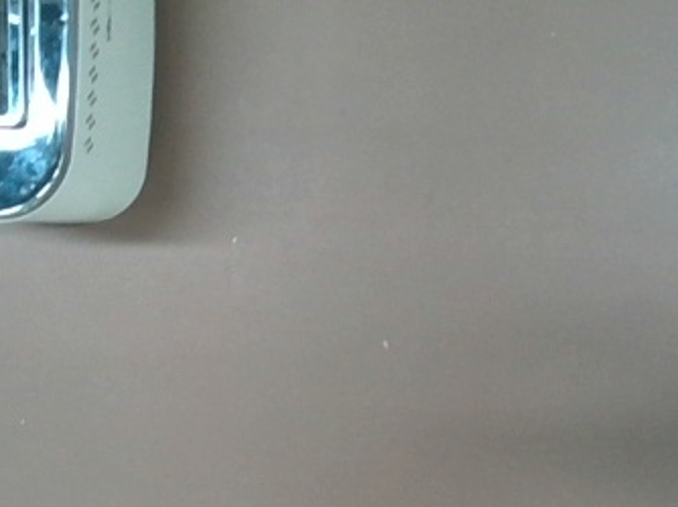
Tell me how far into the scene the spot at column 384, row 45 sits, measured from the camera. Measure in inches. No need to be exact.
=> 24 inches
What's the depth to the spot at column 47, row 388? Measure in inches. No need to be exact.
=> 24 inches
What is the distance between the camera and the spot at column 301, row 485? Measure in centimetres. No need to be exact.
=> 61 centimetres
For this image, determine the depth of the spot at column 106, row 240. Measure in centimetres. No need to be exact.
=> 61 centimetres
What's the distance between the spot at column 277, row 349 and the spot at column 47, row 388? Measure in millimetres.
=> 188 millimetres
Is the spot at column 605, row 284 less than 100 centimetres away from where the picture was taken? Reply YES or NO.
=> YES
